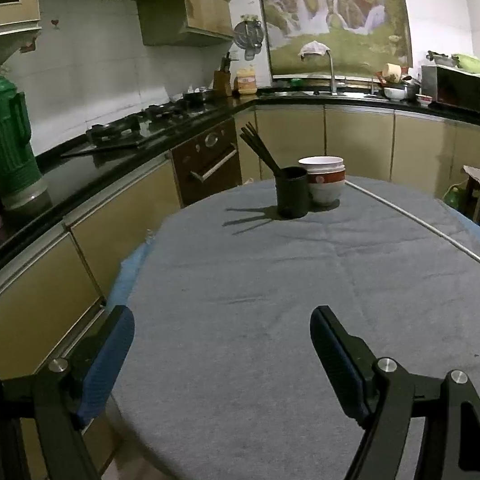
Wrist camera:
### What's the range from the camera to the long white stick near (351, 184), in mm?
approx. 740 millimeters

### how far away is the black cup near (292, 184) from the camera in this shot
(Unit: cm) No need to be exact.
approx. 59 centimeters

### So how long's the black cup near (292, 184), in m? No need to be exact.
approx. 0.12 meters

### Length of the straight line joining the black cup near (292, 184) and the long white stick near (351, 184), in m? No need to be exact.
approx. 0.27 meters

